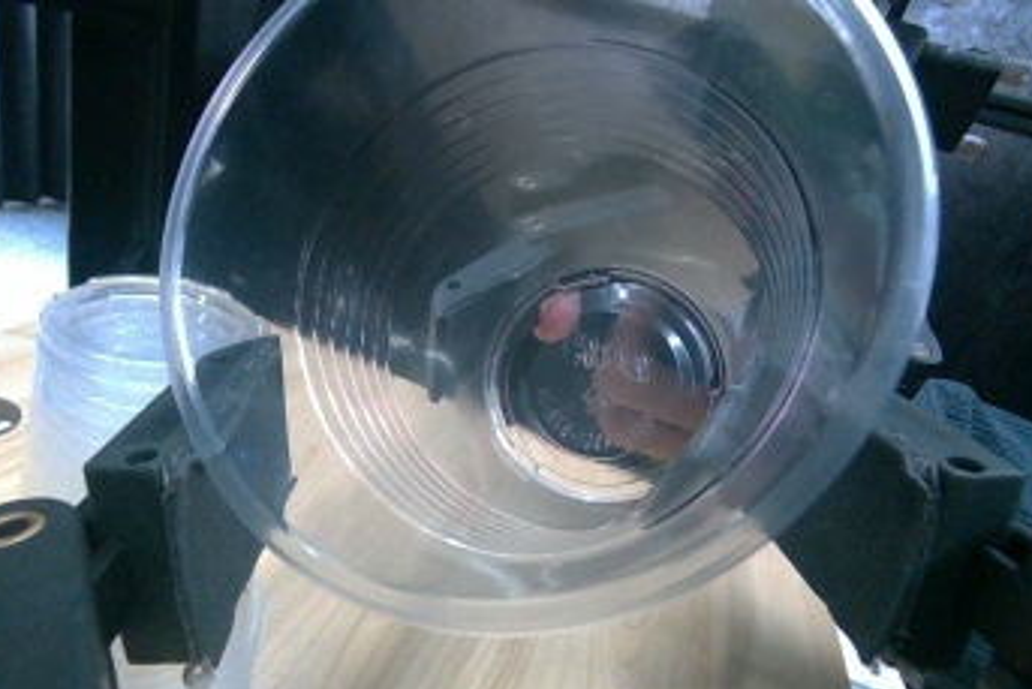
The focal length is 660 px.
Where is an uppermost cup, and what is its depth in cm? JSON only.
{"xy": [567, 209], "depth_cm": 12.4}
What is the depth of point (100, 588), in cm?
6.8
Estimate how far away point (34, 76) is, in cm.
200.1
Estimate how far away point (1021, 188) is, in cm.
114.9
